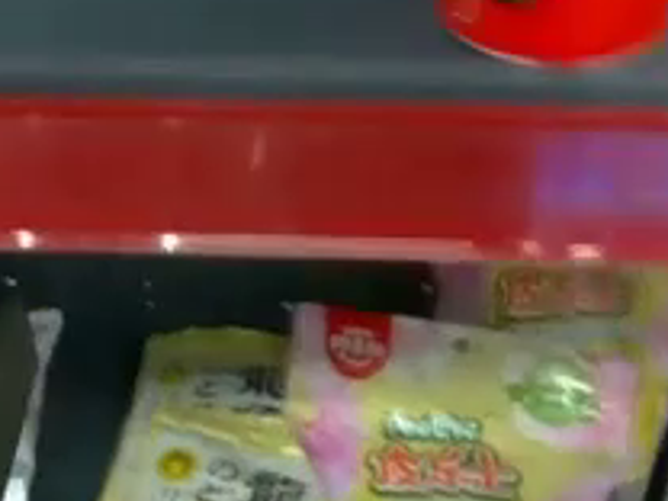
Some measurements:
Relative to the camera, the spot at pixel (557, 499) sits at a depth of 51 centimetres.
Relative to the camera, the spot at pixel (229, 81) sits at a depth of 27 centimetres.
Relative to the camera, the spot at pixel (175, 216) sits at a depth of 28 centimetres.
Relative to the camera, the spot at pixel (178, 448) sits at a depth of 66 centimetres.
